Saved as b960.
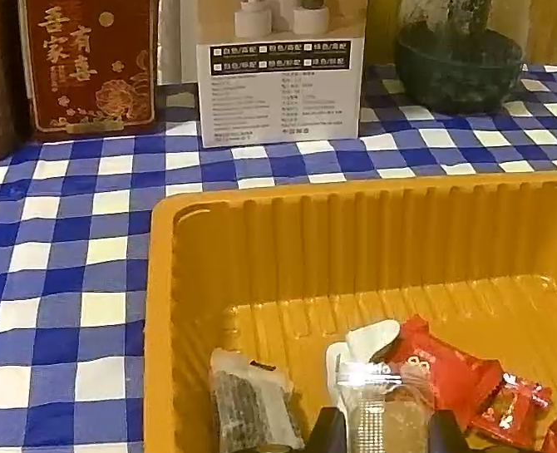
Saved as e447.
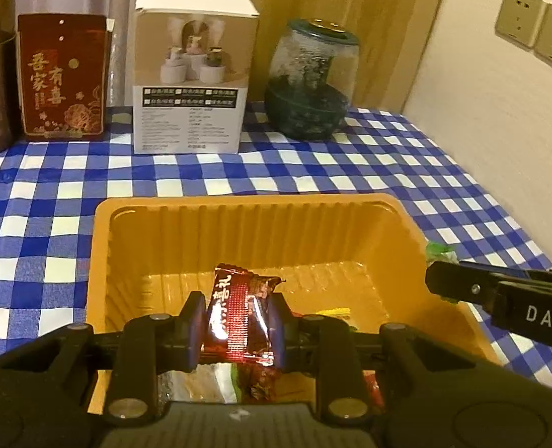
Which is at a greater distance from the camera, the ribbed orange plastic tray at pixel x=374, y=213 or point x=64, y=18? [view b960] point x=64, y=18
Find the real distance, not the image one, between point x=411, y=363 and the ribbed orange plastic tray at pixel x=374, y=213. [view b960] 0.096 m
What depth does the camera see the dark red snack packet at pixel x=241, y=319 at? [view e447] 0.150 m
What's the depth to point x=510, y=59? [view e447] 0.485 m
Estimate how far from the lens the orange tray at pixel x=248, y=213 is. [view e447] 0.310 m
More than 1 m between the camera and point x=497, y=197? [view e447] no
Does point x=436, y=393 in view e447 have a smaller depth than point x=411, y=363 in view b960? yes
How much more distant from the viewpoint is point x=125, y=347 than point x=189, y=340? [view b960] 0.045 m
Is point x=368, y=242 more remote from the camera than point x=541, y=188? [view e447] no
